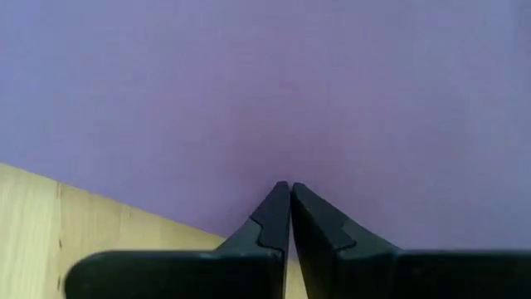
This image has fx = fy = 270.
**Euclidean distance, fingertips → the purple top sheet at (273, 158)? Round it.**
Estimated at 0.02 m.

